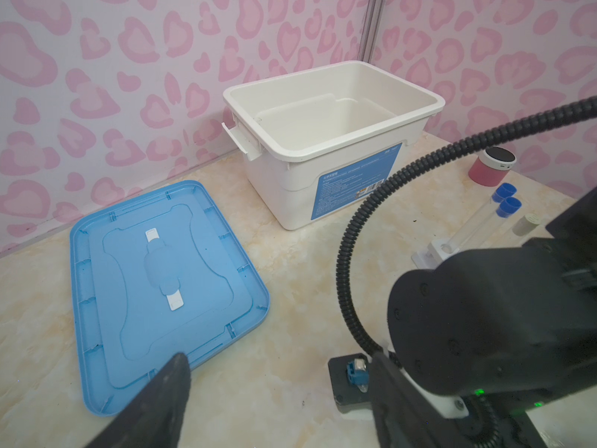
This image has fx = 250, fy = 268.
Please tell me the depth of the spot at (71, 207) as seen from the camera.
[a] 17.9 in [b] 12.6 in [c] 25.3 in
a

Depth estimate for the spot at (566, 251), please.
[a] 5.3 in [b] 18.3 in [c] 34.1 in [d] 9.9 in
a

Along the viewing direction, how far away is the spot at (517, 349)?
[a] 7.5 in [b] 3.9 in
b

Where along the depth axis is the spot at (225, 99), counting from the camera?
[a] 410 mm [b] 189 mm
a

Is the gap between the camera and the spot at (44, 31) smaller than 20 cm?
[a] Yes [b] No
b

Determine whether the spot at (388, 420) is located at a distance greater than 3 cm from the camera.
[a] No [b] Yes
b

